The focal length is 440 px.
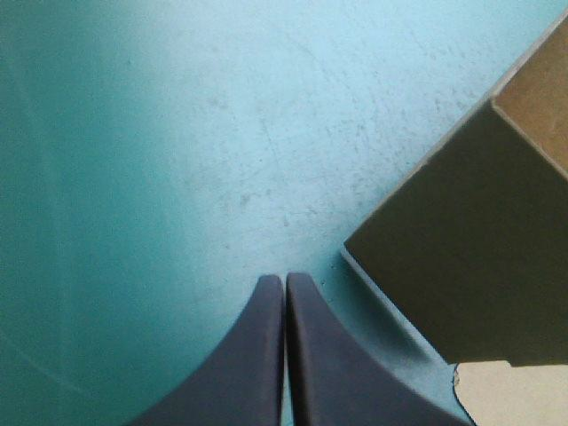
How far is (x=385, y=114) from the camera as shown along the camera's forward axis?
1.158ft

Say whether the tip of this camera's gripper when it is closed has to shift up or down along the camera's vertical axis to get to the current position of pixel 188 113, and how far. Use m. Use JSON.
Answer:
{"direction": "up", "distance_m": 0.089}

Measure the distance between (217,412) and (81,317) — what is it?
0.235 m

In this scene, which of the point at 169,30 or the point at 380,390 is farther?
the point at 169,30

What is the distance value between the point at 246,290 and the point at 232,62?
7.03 inches

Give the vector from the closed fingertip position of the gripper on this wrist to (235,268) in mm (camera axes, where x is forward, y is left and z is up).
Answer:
(173, 32, -20)

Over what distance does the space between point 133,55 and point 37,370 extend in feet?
0.731

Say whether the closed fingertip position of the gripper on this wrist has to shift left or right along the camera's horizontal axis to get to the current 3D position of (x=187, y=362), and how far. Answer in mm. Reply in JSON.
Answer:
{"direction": "left", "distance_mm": 57}

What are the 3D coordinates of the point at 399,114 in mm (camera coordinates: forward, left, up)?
(355, -96, 62)

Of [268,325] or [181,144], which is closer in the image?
[268,325]

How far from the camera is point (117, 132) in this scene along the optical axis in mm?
310

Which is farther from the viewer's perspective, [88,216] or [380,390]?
[88,216]

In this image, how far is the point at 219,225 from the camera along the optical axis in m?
0.298

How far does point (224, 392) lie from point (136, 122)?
0.277 m

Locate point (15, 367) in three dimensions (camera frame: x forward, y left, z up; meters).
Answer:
(0.248, 0.148, -0.099)

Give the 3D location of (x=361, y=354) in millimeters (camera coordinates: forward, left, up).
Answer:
(78, -14, -29)

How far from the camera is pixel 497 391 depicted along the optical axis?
11.30 inches

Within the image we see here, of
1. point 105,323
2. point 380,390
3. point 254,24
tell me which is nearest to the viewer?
point 380,390

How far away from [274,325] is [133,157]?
0.243 metres

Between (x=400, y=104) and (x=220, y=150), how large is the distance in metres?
0.153

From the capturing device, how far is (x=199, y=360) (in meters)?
0.267

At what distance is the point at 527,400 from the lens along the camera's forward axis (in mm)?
288

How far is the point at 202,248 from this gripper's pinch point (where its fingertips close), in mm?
178

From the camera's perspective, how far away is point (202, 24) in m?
0.356

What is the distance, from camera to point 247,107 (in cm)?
33.8

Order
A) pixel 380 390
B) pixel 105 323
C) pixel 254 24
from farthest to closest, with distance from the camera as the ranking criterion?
pixel 254 24, pixel 105 323, pixel 380 390

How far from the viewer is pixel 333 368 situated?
0.073m
